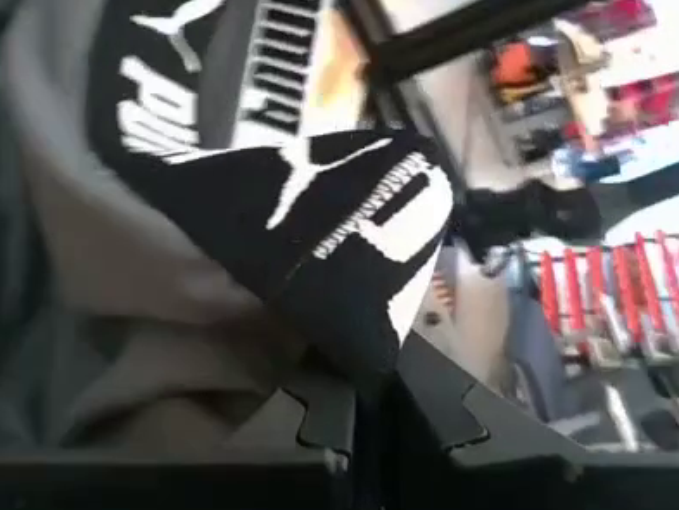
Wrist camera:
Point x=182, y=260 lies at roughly 10.1cm from the camera.
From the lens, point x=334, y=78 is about 48.2cm away.
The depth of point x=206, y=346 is 10.7cm.
